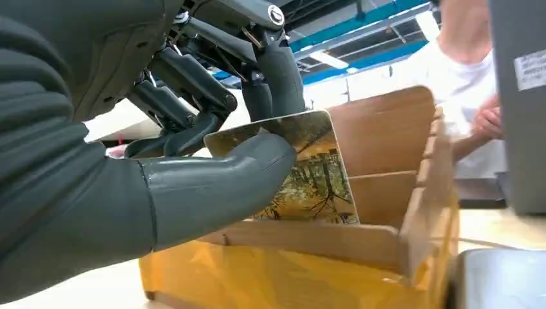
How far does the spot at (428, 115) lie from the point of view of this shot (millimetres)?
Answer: 197 mm
